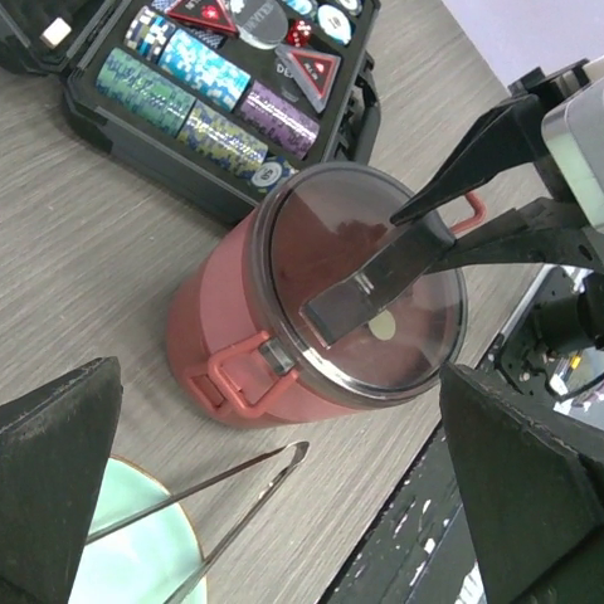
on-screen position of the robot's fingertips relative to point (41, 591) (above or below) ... above
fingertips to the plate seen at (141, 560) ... 0.271 metres
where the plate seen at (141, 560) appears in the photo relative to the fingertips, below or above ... below
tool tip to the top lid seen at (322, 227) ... 0.165 metres
